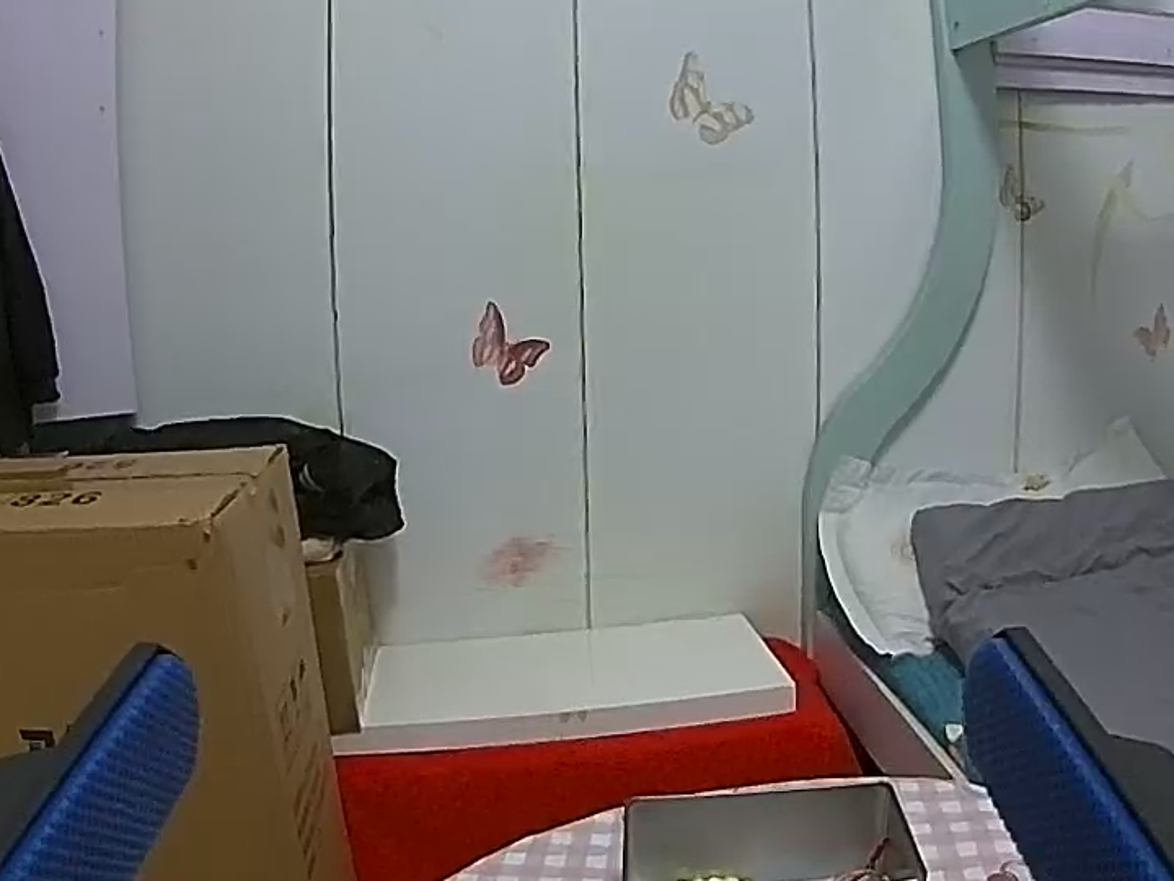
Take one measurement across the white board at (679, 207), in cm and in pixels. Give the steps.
Physical span ≈ 37.8 cm
Edges: (584, 210), (814, 204)
Apparent span = √((814 - 584)² + (210 - 204)²) = 230 px
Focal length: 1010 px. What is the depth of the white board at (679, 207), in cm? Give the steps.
Depth = focal length · physical span / apparent span = 1010 · 37.8 / 230 = 166.0 cm
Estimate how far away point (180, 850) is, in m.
0.915
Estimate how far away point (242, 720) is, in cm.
90.5
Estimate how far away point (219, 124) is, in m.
1.507
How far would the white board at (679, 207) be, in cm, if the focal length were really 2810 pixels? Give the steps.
Depth = focal length · physical span / apparent span = 2810 · 37.8 / 230 = 461.8 cm
